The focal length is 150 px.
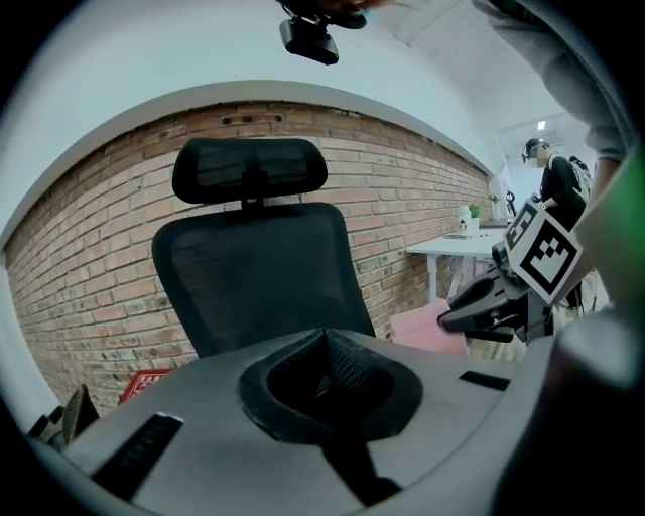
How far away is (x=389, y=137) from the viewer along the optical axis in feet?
2.56

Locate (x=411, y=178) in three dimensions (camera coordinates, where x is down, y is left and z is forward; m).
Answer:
(-0.519, -0.610, 0.846)

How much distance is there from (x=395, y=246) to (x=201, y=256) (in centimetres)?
84.0

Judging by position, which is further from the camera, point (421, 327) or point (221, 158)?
point (221, 158)

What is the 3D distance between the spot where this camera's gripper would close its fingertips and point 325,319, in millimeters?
326

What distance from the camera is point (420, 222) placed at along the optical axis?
871 mm

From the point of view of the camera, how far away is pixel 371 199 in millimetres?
713

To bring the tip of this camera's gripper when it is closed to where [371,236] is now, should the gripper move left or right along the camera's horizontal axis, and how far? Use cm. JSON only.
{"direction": "right", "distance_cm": 24.4}

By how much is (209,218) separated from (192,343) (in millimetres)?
306

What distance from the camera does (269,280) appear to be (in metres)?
0.38

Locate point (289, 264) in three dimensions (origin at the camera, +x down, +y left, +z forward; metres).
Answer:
(0.020, 0.082, 0.413)

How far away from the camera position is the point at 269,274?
15.06 inches

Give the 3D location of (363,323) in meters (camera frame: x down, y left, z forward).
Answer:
(0.217, -0.145, 0.467)

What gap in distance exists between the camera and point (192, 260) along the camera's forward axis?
0.988 feet

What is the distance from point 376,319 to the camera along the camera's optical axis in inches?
28.14

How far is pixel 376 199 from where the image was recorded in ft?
2.38

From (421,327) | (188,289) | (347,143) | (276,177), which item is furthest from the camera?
(347,143)

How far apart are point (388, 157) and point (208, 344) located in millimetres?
1151

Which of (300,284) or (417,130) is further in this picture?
(417,130)

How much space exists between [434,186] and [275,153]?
122.9 cm

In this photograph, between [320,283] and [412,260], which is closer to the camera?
[320,283]

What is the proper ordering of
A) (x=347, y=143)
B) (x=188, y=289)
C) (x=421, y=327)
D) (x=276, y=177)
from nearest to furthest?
(x=421, y=327) → (x=188, y=289) → (x=276, y=177) → (x=347, y=143)

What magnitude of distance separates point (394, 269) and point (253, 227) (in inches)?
28.01

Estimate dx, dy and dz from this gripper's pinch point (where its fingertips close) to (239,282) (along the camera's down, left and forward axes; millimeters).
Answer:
(8, 202, 231)

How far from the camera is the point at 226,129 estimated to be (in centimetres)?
46.8

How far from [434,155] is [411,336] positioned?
155.0cm

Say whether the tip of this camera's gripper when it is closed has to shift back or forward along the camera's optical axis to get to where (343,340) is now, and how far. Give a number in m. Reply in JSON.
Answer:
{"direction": "back", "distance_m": 0.024}
